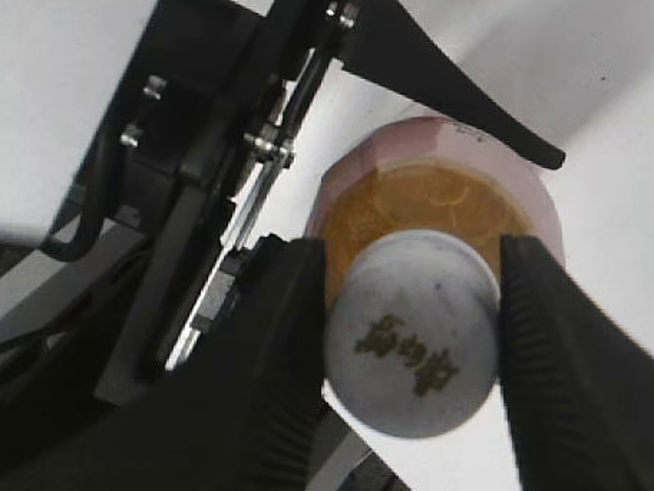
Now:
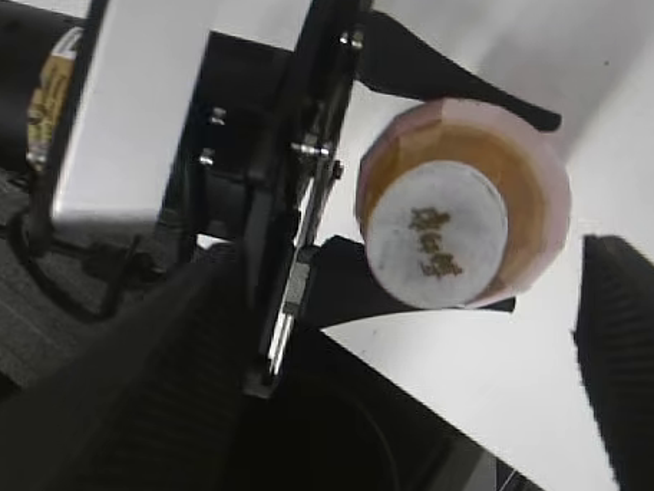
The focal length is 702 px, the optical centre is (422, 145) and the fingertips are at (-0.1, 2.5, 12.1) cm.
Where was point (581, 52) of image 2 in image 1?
[580, 59]
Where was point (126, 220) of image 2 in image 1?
[1, 236]
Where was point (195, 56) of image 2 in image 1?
[134, 33]
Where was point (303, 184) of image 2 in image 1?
[246, 173]
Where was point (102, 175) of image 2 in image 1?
out of view
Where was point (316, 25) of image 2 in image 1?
out of view
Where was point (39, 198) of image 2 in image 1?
out of view
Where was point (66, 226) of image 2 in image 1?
out of view
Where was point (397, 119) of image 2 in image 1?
[380, 135]
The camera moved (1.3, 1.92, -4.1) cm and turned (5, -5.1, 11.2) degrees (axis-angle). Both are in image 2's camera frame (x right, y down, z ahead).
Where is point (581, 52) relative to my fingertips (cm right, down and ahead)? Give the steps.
Same point in image 1: (580, 59)
Lens distortion: small
With the camera's turn undone = (580, 59) rotated by (-5, 5.1, -11.2) degrees = (631, 84)
Disparity in x = 631 - 581 = 50 px
Pixels from centre = 631 - 422 = 209 px
Depth = (focal length × move right - pixels from centre × move ahead) / disparity = (702 × 1.3 - 209 × (-4.1)) / 50 = (912.6 - (-856.9)) / 50 = 1769.5 / 50 = 35.4 cm
Right of the camera = (x - centre x) × depth / focal length = (581 - 422) × 35.4 / 702 = 8.0 cm
Down from the camera = (y - centre y) × depth / focal length = (52 - 145) × 35.4 / 702 = -4.7 cm
From the fingertips = (right, down, depth) - fingertips = (8.0, -4.7, 35.4) - (-0.1, 2.5, 12.1) = (8.1, -7.2, 23.3) cm
Is that point where the fingertips would close? no
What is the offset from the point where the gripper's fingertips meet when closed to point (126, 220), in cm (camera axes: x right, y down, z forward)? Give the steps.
Same point in image 1: (1, 236)
Lens distortion: small
With the camera's turn undone = (1, 236) rotated by (-5, 5.1, -11.2) degrees = (105, 366)
Disparity in y = 366 - 220 = 146 px
Pixels from centre = 366 - 145 = 221 px
Depth = (focal length × move down - pixels from centre × move ahead) / disparity = (702 × 1.92 - 221 × (-4.1)) / 146 = (1347.84 - (-906.1)) / 146 = 2253.94 / 146 = 15.4 cm
Right of the camera = (x - centre x) × depth / focal length = (126 - 422) × 15.4 / 702 = -6.5 cm
Down from the camera = (y - centre y) × depth / focal length = (220 - 145) × 15.4 / 702 = 1.6 cm
From the fingertips = (right, down, depth) - fingertips = (-6.5, 1.6, 15.4) - (-0.1, 2.5, 12.1) = (-6.4, -0.9, 3.3) cm
Is that point where the fingertips would close? no
